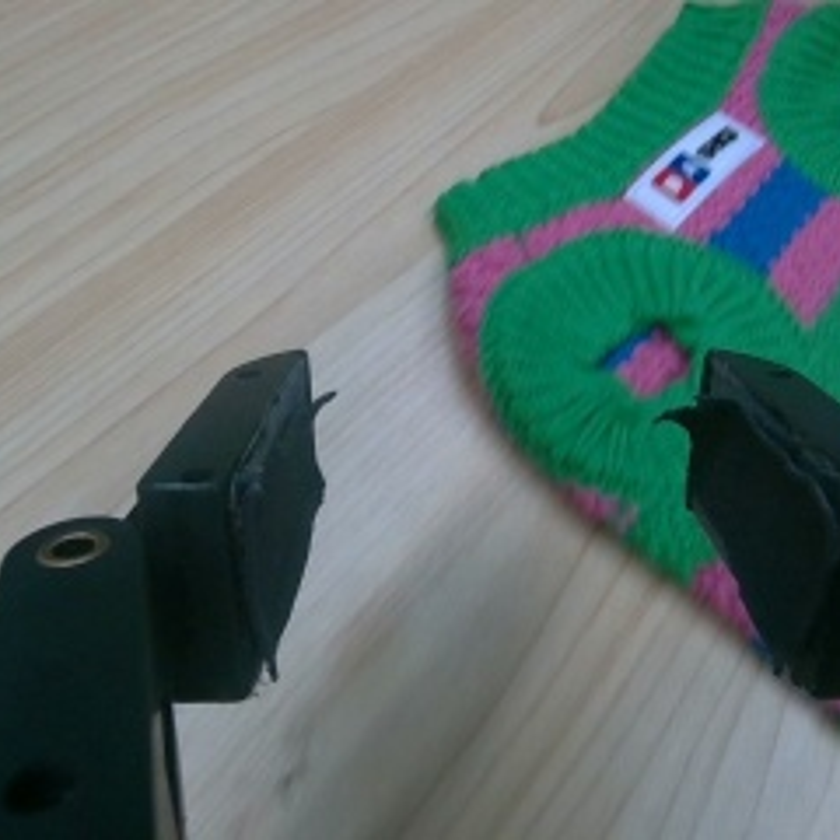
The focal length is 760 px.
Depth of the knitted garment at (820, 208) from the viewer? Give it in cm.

17.4

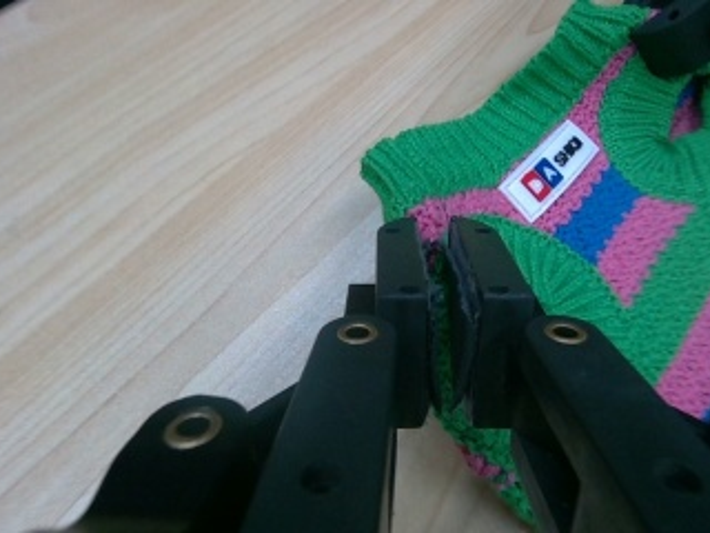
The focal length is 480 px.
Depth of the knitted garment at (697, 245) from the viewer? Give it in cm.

13.1

